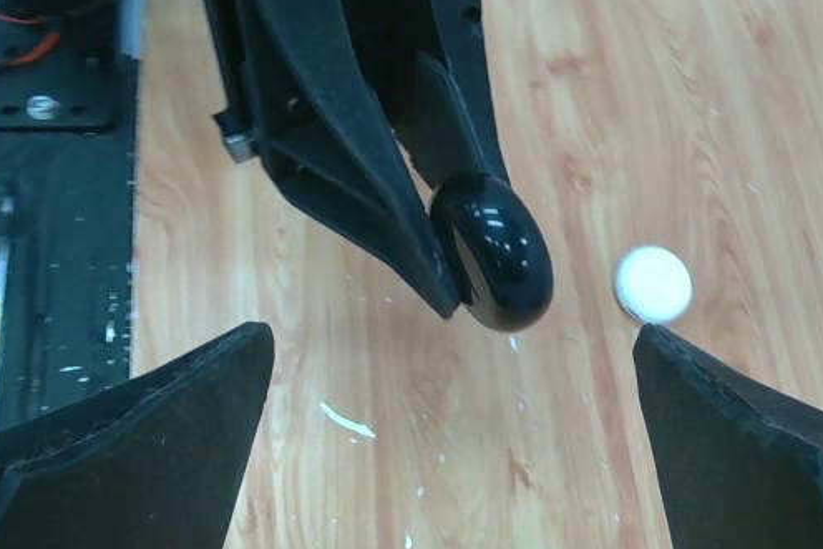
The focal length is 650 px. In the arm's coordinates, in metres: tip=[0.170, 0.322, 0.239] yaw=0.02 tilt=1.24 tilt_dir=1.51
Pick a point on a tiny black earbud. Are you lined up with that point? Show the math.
Tiny black earbud: pixel (490, 236)
Where the gripper would land if lowered straight down: (370, 433)
Offset right in the image ≈ 0.014 m
Offset up in the image ≈ 0.034 m
Image right, in the arm's axes = (cos(yaw), sin(yaw)) = (cos(0.02), sin(0.02)) = (1.000, 0.020)
Image up, in the arm's axes = (-sin(yaw), cos(yaw)) = (-0.020, 1.000)
Move = offset right * image right + offset up * image up = 0.014 * (1.000, 0.020) + 0.034 * (-0.020, 1.000) = (0.013, 0.034) m
Target = tip + move = (0.170, 0.322) + (0.013, 0.034) = (0.183, 0.356) m
Length of the move = sqrt(0.013^2 + 0.034^2) = 0.036 m
Lined up (within 0.02 m)? 0.036 >= 0.02, so no
